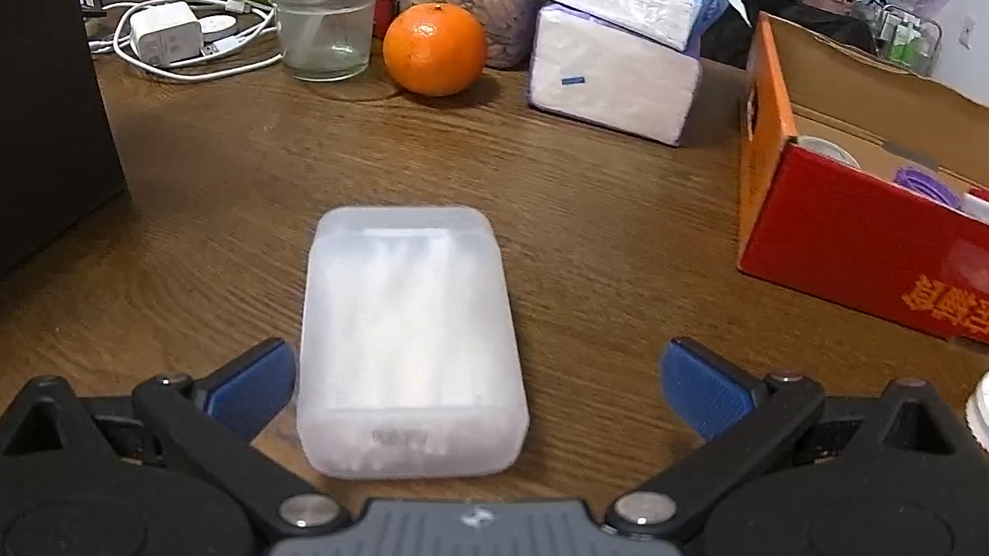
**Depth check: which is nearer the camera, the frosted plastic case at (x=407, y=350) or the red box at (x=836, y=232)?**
the frosted plastic case

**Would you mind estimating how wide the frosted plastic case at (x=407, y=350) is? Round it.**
approximately 6 centimeters

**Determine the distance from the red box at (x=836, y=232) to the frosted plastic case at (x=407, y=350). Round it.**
approximately 19 centimeters

